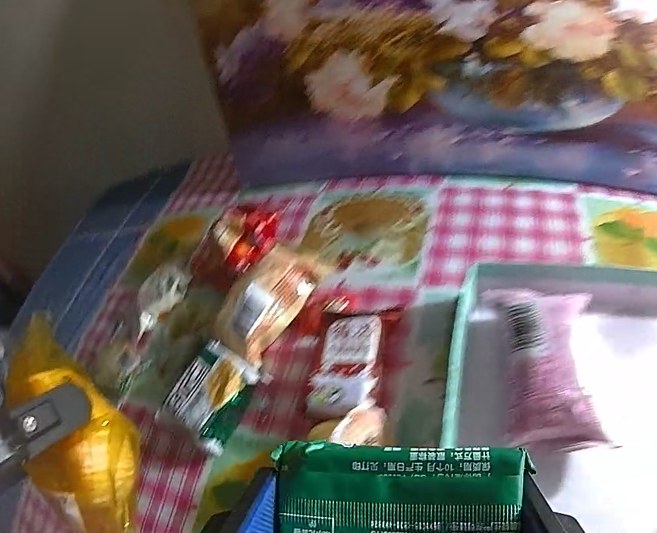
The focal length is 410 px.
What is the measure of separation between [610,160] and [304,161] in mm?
300

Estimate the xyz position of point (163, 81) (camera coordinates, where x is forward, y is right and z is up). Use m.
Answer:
(0.538, -0.252, 0.291)

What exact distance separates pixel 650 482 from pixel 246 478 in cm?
24.7

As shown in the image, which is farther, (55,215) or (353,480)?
(55,215)

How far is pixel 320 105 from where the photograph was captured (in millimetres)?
384

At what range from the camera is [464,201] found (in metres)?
0.341

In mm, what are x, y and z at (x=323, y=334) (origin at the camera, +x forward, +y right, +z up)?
(259, -4, -44)

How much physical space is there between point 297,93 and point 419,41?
0.129 metres

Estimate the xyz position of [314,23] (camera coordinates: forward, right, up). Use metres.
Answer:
(0.337, -0.022, 0.233)

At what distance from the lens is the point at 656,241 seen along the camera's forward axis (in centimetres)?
24.9

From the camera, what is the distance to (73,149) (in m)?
0.699

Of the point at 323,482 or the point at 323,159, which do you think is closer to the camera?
the point at 323,482

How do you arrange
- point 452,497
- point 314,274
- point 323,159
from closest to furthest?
1. point 452,497
2. point 314,274
3. point 323,159

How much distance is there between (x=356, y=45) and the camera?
0.336 metres

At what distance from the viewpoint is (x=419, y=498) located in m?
0.084

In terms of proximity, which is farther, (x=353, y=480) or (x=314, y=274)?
(x=314, y=274)

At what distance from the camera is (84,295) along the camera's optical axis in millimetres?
479

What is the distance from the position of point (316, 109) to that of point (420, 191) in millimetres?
133

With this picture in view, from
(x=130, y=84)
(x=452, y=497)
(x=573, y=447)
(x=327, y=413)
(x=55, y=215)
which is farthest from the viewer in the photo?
(x=55, y=215)

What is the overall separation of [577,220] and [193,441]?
1.109ft

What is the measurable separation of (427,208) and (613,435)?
242mm

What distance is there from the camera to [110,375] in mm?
322

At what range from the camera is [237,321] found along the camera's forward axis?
0.283 m
